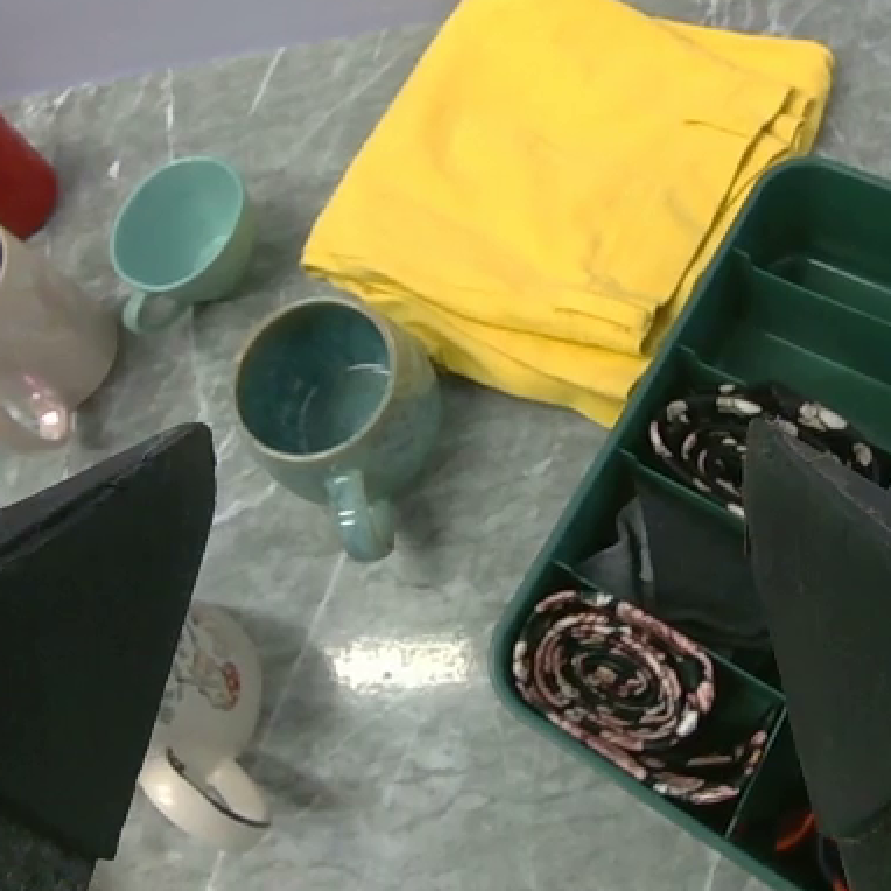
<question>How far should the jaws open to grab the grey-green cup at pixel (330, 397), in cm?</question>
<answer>11.5</answer>
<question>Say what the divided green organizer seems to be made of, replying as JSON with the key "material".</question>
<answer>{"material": "plastic"}</answer>
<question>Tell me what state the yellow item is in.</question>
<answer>folded</answer>
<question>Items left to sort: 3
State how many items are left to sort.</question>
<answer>There are 3 items left to sort.</answer>
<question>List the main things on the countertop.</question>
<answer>mugs, cloth, divided tray, rolled fabric items, red object</answer>
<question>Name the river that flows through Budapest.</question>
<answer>The Danube flows through Budapest.</answer>
